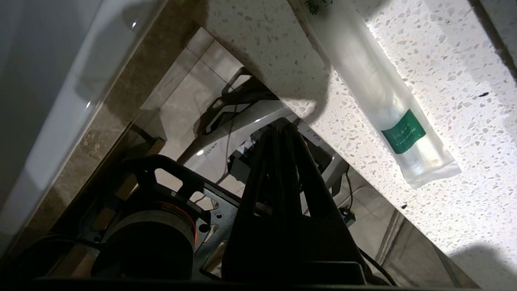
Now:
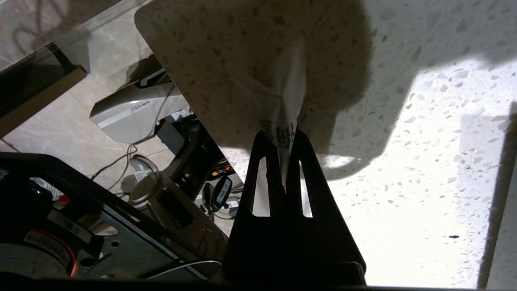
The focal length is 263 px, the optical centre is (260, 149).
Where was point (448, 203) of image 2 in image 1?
[459, 63]
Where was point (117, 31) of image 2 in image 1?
[178, 99]
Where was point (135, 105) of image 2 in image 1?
[207, 150]
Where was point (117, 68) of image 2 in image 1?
[185, 128]
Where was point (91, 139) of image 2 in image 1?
hidden
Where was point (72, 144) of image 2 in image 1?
hidden
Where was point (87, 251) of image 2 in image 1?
[201, 218]
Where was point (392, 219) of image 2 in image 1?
[421, 99]
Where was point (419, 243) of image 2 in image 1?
[461, 116]
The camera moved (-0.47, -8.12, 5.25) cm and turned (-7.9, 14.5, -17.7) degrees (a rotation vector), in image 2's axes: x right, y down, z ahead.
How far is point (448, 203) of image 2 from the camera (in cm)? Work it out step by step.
In image 1: (459, 63)
Lens distortion: small
Without the rotation = (459, 63) rotated by (7.9, -14.5, 17.7) degrees = (394, 87)
Disparity in y = 87 - 203 = -116 px
Pixels from centre = 87 - 149 = -62 px
Depth = (focal length * move down - pixels from centre * move ahead) / disparity = (263 * (-8.12) - (-62) * 5.25) / (-116) = (-2135.56 - (-325.5)) / (-116) = -1810.06 / (-116) = 15.6 cm
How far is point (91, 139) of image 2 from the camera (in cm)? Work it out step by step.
In image 1: hidden, so can't triangulate
Depth by eye ≈ 129.8 cm
